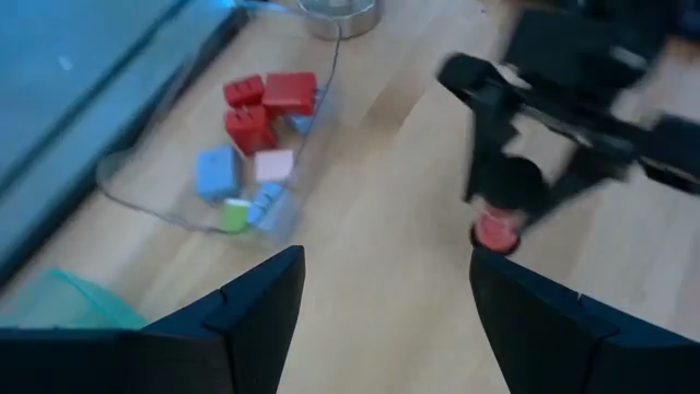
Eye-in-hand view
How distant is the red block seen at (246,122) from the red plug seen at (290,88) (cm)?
~6.3 centimetres
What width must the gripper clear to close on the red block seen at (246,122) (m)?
~0.047 metres
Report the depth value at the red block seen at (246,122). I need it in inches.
~15.3 inches
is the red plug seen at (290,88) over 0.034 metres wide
Yes
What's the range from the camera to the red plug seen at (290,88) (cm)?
~40.3 centimetres
